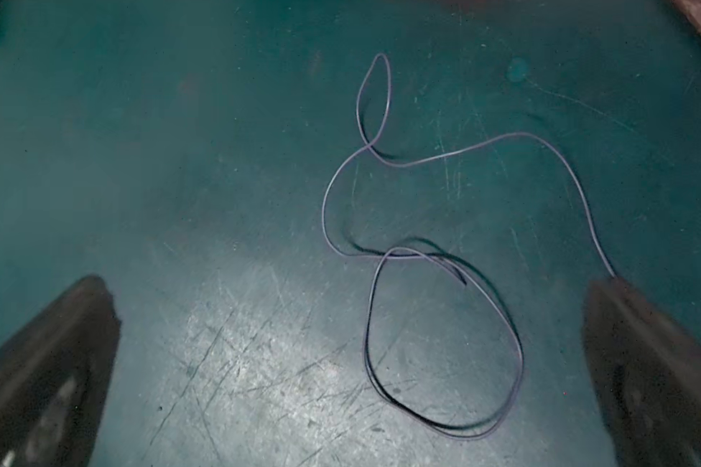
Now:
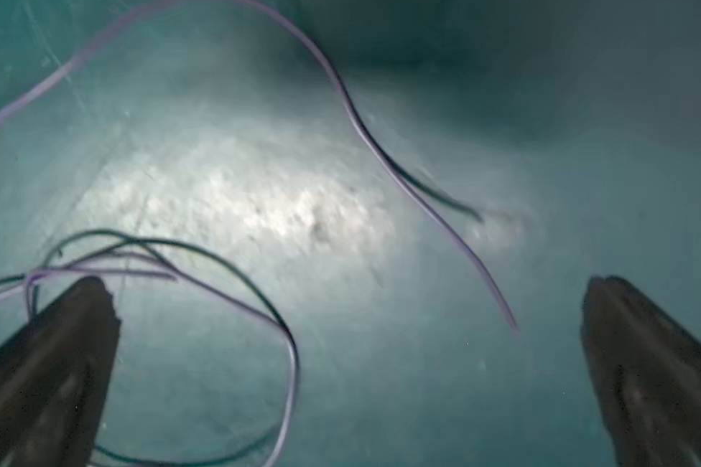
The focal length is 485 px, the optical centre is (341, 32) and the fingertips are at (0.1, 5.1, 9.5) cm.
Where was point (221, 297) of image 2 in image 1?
[484, 306]
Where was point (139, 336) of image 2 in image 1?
[430, 313]
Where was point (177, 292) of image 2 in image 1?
[459, 290]
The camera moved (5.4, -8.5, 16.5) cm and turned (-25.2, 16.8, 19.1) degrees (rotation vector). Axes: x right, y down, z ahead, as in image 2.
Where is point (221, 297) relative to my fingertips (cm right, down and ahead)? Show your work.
In image 1: (484, 306)
Lens distortion: small
With the camera's turn undone = (484, 306) rotated by (25.2, -16.8, -19.1) degrees = (367, 35)
Shift in y = 35 − 297 = -262 px
Pixels from centre = 35 − 32 = 3 px
Depth = (focal length × move down − pixels from centre × move ahead) ÷ shift = (485 × (-8.5) − 3 × 16.5) ÷ (-262) = (-4122.5 − 49.5) ÷ (-262) = -4172 ÷ (-262) = 15.9 cm
Right of the camera ≈ -4.0 cm
Down from the camera ≈ 8.2 cm
From the fingertips = (right, down, depth) − fingertips = (-4.0, 8.2, 15.9) − (0.1, 5.1, 9.5) = (-4.1, 3.1, 6.4) cm
Is that point where the fingertips would close? no
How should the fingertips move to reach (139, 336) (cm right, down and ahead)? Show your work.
In image 1: (430, 313)
Lens distortion: small
With the camera's turn undone = (430, 313) rotated by (25.2, -16.8, -19.1) degrees = (327, 57)
Shift in y = 57 − 336 = -279 px
Pixels from centre = 57 − 32 = 25 px
Depth = (focal length × move down − pixels from centre × move ahead) ÷ shift = (485 × (-8.5) − 25 × 16.5) ÷ (-279) = (-4122.5 − 412.5) ÷ (-279) = -4535 ÷ (-279) = 16.3 cm
Right of the camera ≈ -6.8 cm
Down from the camera ≈ 9.6 cm
From the fingertips = (right, down, depth) − fingertips = (-6.8, 9.6, 16.3) − (0.1, 5.1, 9.5) = (-6.9, 4.5, 6.8) cm
Is that point where the fingertips would close? no
